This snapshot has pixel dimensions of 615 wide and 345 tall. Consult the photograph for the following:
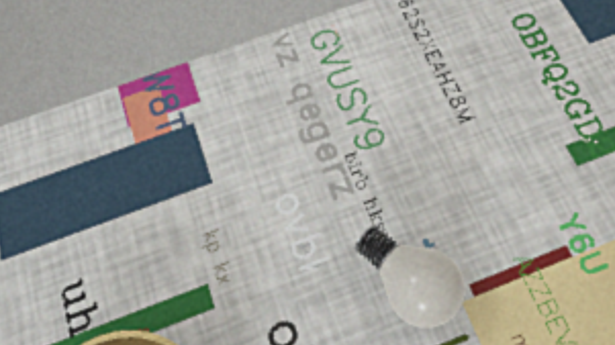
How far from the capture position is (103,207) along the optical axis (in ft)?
1.179

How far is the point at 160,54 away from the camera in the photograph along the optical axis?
1.301 meters

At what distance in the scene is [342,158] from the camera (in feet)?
1.163

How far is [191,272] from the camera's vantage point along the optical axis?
13.36 inches

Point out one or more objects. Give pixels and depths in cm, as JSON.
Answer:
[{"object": "bulb", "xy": [413, 278], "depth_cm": 28.9}]

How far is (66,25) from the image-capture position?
1.353 metres

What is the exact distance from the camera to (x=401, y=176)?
346 mm
